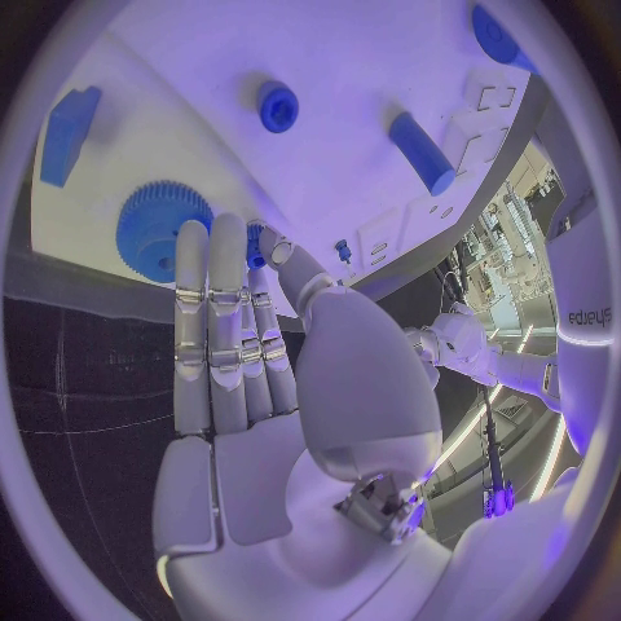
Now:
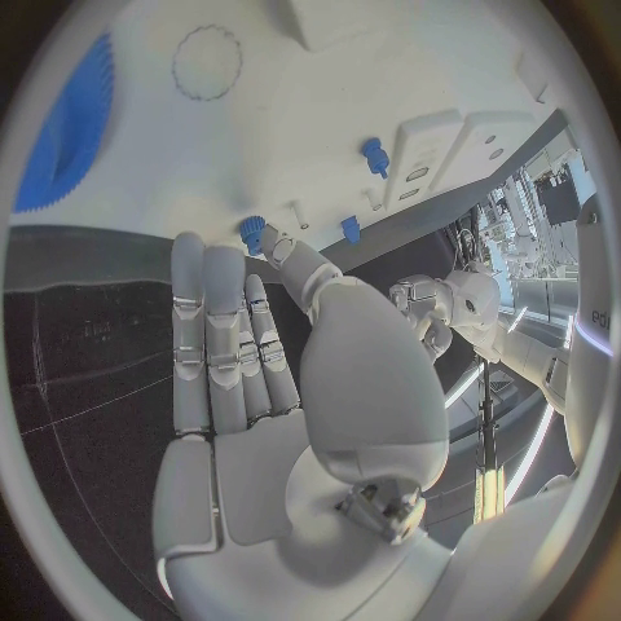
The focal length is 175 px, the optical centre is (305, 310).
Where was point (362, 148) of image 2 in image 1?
[335, 245]
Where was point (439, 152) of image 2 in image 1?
[391, 232]
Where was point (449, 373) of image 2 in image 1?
[459, 409]
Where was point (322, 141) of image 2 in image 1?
[309, 249]
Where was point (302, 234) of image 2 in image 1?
hidden
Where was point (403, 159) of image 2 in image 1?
[363, 246]
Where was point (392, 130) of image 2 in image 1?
[352, 232]
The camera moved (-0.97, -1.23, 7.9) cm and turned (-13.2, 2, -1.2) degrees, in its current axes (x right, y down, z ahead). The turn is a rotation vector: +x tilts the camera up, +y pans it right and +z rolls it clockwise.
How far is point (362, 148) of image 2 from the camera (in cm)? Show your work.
In image 1: (335, 245)
Lens distortion: too large to triangulate
Depth by eye ~ 9.5 cm
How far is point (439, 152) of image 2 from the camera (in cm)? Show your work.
In image 1: (391, 232)
Lens distortion: too large to triangulate
Depth by eye ~ 10.0 cm
